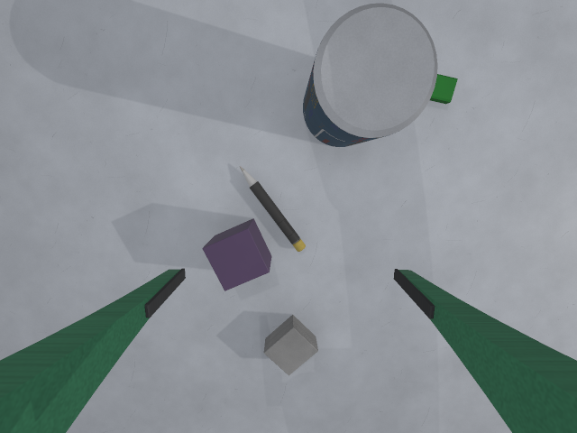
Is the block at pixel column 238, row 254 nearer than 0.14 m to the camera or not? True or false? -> false
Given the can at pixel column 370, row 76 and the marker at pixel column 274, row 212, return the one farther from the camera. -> The farther one is the marker.
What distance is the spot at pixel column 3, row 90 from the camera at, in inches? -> About 10.2 in from the camera.
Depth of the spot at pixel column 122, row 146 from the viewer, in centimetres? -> About 27.1 cm from the camera.
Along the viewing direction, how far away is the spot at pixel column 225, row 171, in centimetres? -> Roughly 27.7 cm.
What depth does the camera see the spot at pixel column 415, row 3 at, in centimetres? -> That's 24.9 cm.
